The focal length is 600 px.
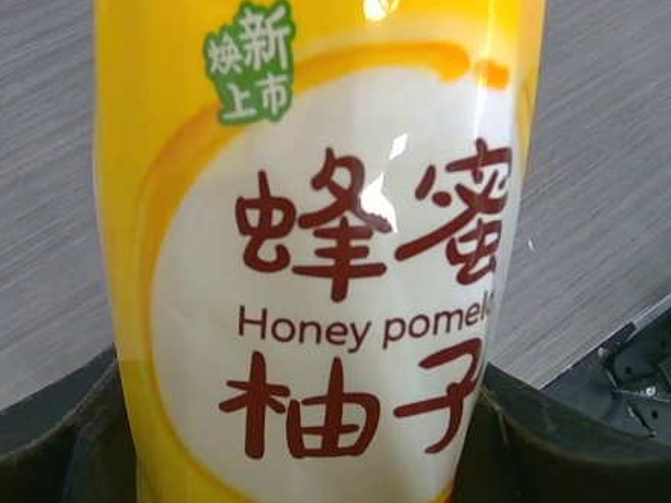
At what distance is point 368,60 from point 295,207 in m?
0.018

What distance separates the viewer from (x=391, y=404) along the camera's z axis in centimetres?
7.7

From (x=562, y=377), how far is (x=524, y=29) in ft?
1.451

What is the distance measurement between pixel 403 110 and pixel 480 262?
0.072ft

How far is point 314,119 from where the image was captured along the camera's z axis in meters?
0.067

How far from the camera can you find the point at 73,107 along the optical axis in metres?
0.404

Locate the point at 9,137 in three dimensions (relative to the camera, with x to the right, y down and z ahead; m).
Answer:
(-0.219, -0.077, 0.390)

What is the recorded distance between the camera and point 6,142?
15.33 inches

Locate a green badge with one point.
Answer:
(250, 63)

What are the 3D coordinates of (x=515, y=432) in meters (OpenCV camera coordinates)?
(0.026, 0.026, 0.086)

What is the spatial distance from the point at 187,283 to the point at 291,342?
0.049 feet

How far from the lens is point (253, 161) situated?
0.225ft

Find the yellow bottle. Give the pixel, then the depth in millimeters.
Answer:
(321, 272), 71 millimeters

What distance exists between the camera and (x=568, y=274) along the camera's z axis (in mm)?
483

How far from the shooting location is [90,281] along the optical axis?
0.390 meters

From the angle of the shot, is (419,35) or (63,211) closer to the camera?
(419,35)

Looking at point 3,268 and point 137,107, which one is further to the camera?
point 3,268

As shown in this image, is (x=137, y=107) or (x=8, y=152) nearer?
(x=137, y=107)

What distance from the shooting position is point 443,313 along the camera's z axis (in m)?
0.076
